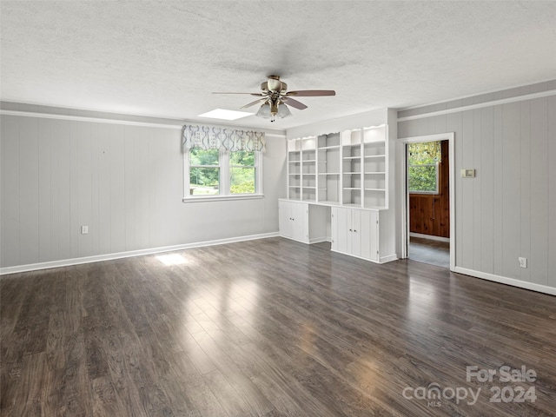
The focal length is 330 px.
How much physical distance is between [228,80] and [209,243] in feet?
12.6

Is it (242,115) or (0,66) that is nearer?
(0,66)

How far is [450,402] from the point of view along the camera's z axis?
2064 mm

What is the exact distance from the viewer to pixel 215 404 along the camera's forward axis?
206 centimetres

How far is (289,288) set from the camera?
4.17m

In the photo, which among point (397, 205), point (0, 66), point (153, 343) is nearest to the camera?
point (153, 343)

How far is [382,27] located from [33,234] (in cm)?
555

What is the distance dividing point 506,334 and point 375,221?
8.78 ft

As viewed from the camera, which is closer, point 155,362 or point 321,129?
point 155,362

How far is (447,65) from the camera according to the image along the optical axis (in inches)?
134

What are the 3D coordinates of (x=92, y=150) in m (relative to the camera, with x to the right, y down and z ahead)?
(-3.11, -0.97, 5.50)

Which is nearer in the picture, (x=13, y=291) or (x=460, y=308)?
(x=460, y=308)

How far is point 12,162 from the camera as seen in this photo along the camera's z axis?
16.0 ft

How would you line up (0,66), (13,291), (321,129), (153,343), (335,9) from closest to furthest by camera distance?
(335,9) → (153,343) → (0,66) → (13,291) → (321,129)

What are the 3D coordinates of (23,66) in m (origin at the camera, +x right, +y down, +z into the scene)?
(-2.62, -1.46, 3.38)

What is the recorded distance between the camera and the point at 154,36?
106 inches

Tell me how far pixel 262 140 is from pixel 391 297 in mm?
4679

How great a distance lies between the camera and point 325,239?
732 cm

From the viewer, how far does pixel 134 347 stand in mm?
2766

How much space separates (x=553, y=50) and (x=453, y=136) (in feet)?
6.01

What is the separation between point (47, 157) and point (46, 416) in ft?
14.4

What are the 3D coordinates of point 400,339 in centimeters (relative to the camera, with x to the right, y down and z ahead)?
(107, 114, 285)

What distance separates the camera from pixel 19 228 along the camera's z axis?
4977 millimetres
